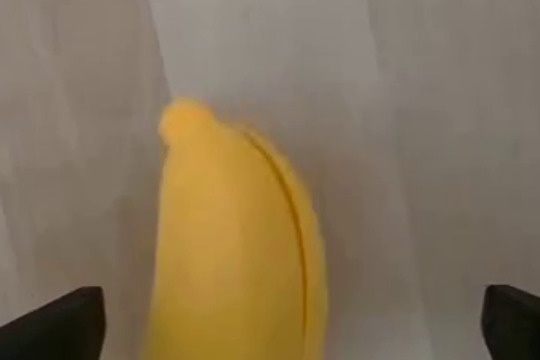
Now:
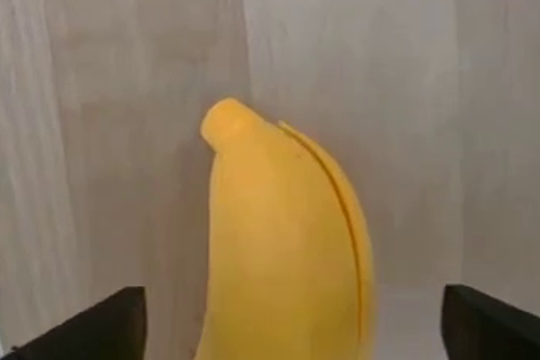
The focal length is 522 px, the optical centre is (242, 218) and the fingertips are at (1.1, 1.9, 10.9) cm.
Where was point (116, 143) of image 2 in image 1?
[55, 200]
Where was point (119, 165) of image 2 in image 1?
[59, 224]
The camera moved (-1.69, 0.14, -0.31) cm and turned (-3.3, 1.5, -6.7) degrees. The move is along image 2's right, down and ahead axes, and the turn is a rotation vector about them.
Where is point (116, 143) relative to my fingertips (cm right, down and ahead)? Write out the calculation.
In image 1: (55, 200)
Lens distortion: small
With the camera's turn undone = (55, 200) rotated by (3.3, -1.5, 6.7) degrees = (44, 147)
Disparity in x = 44 - 116 = -72 px
Pixels from centre = 44 - 242 = -198 px
Depth = (focal length * move right - pixels from centre * move ahead) / disparity = (522 * (-1.69) - (-198) * (-0.31)) / (-72) = (-882.18 - 61.38) / (-72) = -943.56 / (-72) = 13.1 cm
Right of the camera = (x - centre x) * depth / focal length = (116 - 242) * 13.1 / 522 = -3.2 cm
Down from the camera = (y - centre y) * depth / focal length = (143 - 218) * 13.1 / 522 = -1.9 cm
Offset = (right, down, depth) - fingertips = (-3.2, -1.9, 13.1) - (1.1, 1.9, 10.9) = (-4.3, -3.8, 2.2) cm
Between the fingers? no
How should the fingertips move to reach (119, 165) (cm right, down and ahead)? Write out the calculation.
In image 1: (59, 224)
Lens distortion: small
With the camera's turn undone = (59, 224) rotated by (3.3, -1.5, 6.7) degrees = (45, 171)
Disparity in x = 45 - 119 = -74 px
Pixels from centre = 45 - 242 = -197 px
Depth = (focal length * move right - pixels from centre * move ahead) / disparity = (522 * (-1.69) - (-197) * (-0.31)) / (-74) = (-882.18 - 61.07) / (-74) = -943.25 / (-74) = 12.7 cm
Right of the camera = (x - centre x) * depth / focal length = (119 - 242) * 12.7 / 522 = -3.0 cm
Down from the camera = (y - centre y) * depth / focal length = (165 - 218) * 12.7 / 522 = -1.3 cm
Offset = (right, down, depth) - fingertips = (-3.0, -1.3, 12.7) - (1.1, 1.9, 10.9) = (-4.1, -3.2, 1.8) cm
Between the fingers? no
